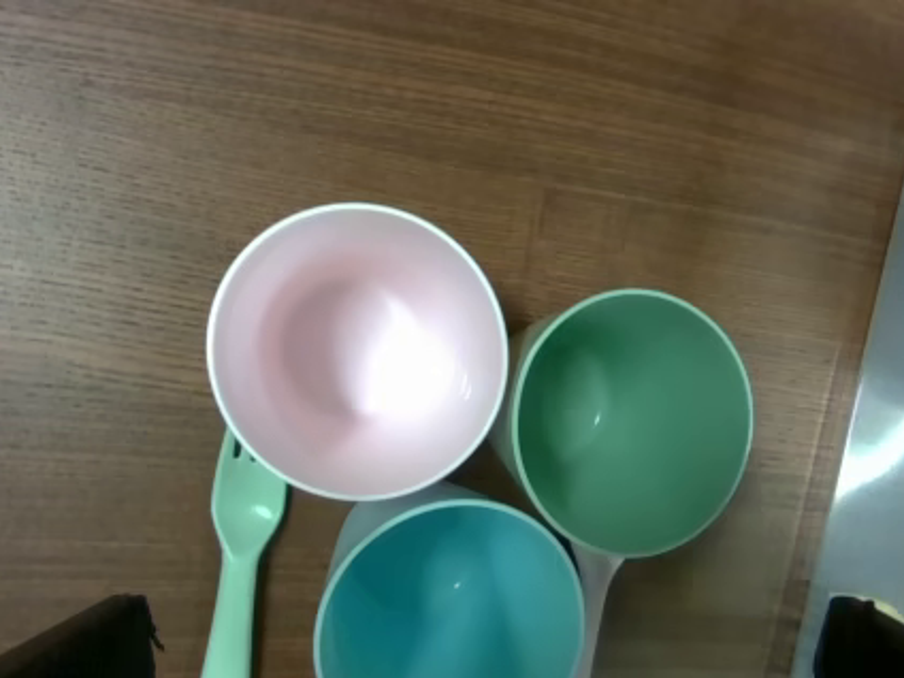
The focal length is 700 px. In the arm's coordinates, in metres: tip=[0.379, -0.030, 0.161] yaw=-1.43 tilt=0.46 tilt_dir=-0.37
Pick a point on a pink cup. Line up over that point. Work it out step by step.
Pink cup: pixel (357, 333)
Where the gripper would land: (406, 493)
Gap right in the picture ≈ -0.009 m
Gap up in the picture ≈ 0.043 m
Picture right, in the arm's axes = (cos(yaw), sin(yaw)) = (cos(-1.43), sin(-1.43)) = (0.140, -0.990)
Picture up, in the arm's axes = (-sin(yaw), cos(yaw)) = (0.990, 0.140)
Move = gap right × picture right + gap up × picture up = -0.009 × (0.140, -0.990) + 0.043 × (0.990, 0.140) = (0.041, 0.015) m
New position = tip + move = (0.379, -0.030) + (0.041, 0.015) = (0.420, -0.015) m
Length of the move = √(0.041² + 0.015²) = 0.044 m
Lined up before moving (within 0.02 m)? 0.044 ≥ 0.02, so no
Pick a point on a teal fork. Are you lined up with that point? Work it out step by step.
Teal fork: pixel (248, 489)
Where the gripper would land: (406, 493)
Gap right in the picture ≈ -0.047 m
Gap up in the picture ≈ -0.013 m
Picture right, in the arm's axes = (cos(yaw), sin(yaw)) = (cos(-1.43), sin(-1.43)) = (0.140, -0.990)
Picture up, in the arm's axes = (-sin(yaw), cos(yaw)) = (0.990, 0.140)
Move = gap right × picture right + gap up × picture up = -0.047 × (0.140, -0.990) + (-0.013) × (0.990, 0.140) = (-0.019, 0.045) m
New position = tip + move = (0.379, -0.030) + (-0.019, 0.045) = (0.360, 0.015) m
Length of the move = √((-0.019)² + 0.045²) = 0.049 m
Lined up (within 0.02 m)? 0.049 ≥ 0.02, so no
